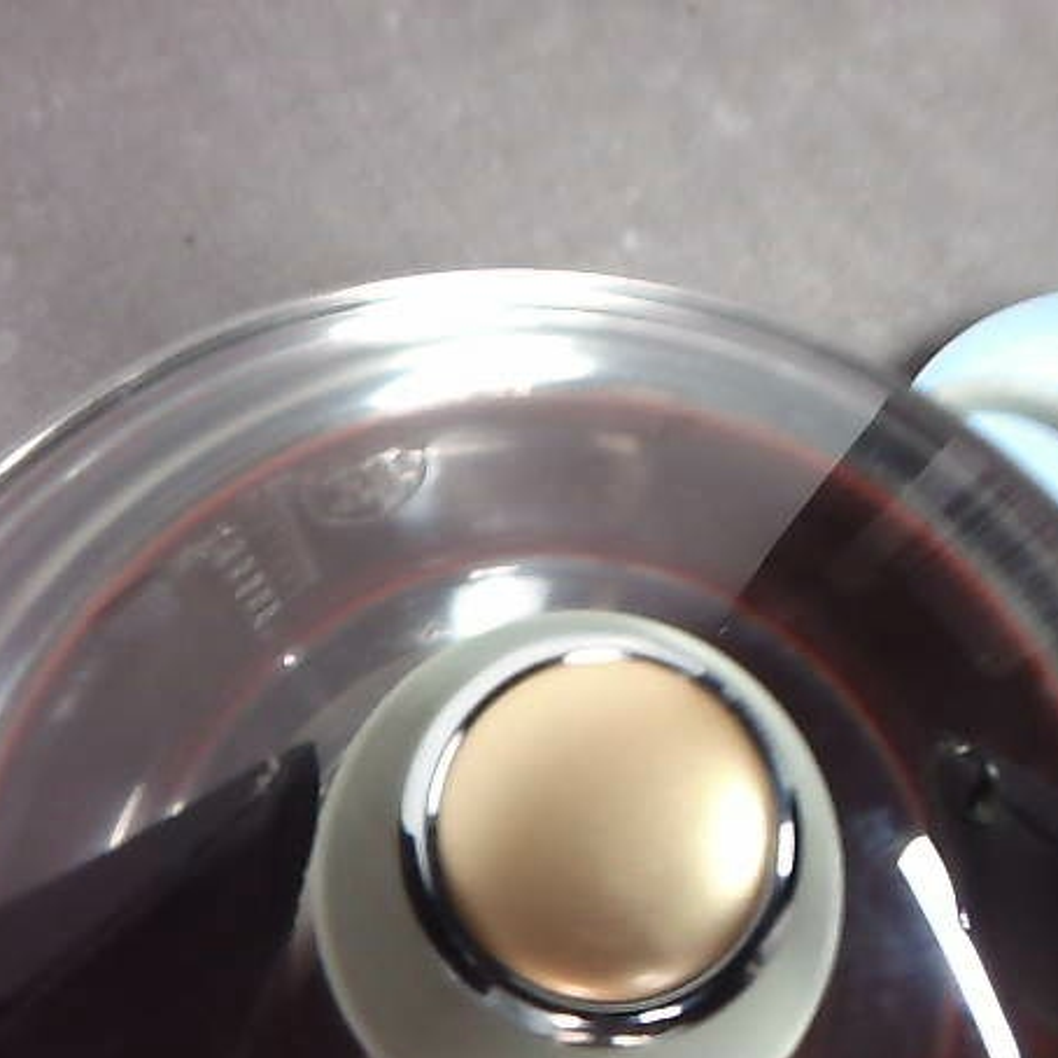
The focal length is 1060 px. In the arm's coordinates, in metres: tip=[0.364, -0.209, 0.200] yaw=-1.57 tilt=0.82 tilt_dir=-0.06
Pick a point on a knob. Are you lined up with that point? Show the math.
Knob: pixel (604, 842)
Where the gripper would land, going straight down: (625, 774)
Offset right in the picture ~ -0.003 m
Offset up in the picture ~ -0.010 m
Picture right, in the arm's axes = (cos(yaw), sin(yaw)) = (cos(-1.57), sin(-1.57)) = (0.001, -1.000)
Picture up, in the arm's axes = (-sin(yaw), cos(yaw)) = (1.000, 0.001)
Move = offset right * picture right + offset up * picture up = -0.003 * (0.001, -1.000) + (-0.010) * (1.000, 0.001) = (-0.010, 0.003) m
Goal = tip + move = (0.364, -0.209) + (-0.010, 0.003) = (0.354, -0.206) m
Distance to move = sqrt((-0.010)**2 + 0.003**2) = 0.010 m
Lined up (within 0.02 m)? 0.010 < 0.02, so yes
